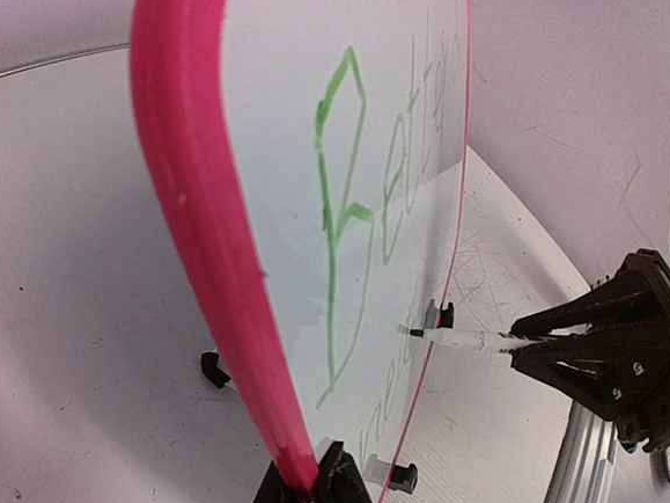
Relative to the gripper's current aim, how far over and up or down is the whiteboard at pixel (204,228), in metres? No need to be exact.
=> Left by 0.01 metres; up by 0.07 metres
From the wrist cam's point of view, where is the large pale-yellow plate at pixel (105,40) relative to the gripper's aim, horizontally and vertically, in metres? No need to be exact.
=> I'd need a view that shows the large pale-yellow plate, and this one doesn't.
